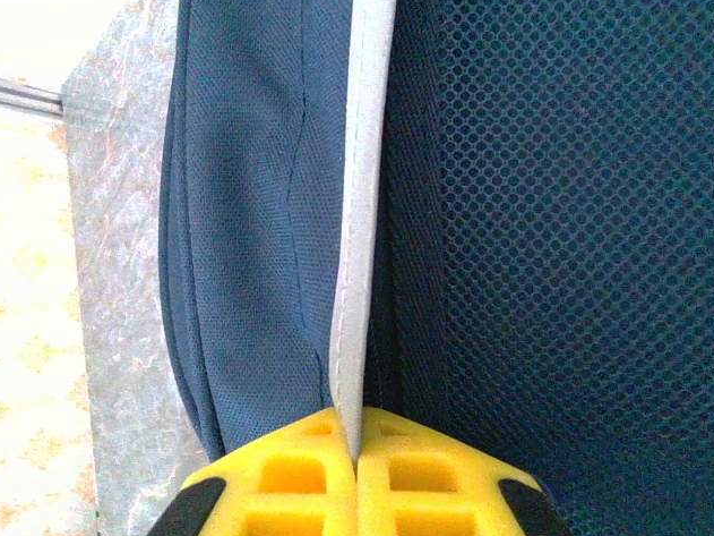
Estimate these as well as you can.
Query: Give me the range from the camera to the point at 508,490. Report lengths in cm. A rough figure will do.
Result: 6
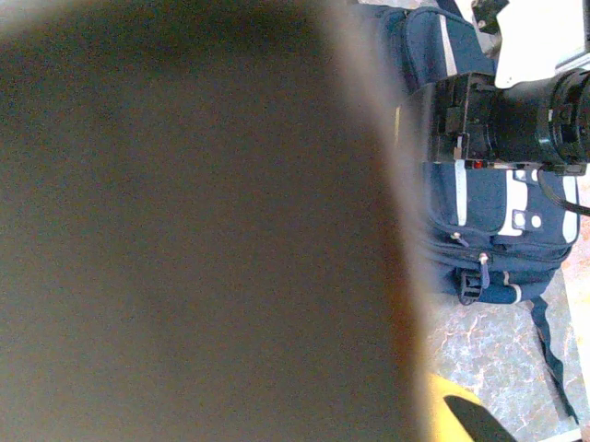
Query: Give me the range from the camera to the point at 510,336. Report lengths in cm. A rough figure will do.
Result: 51
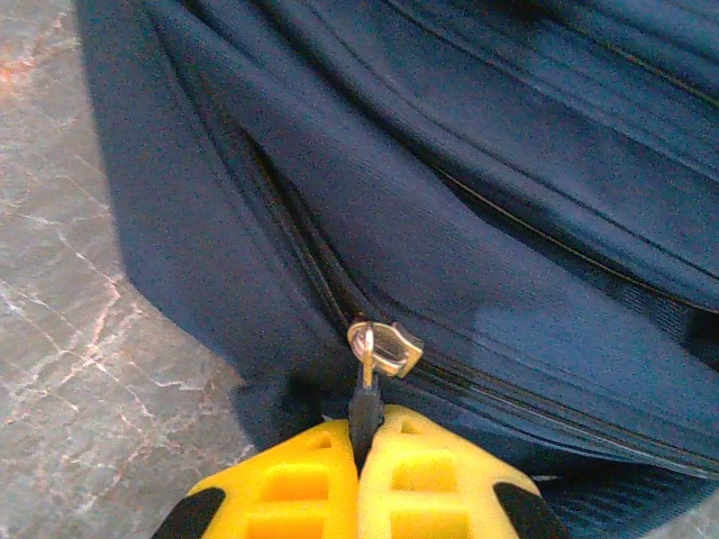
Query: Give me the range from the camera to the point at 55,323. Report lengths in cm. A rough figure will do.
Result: 13
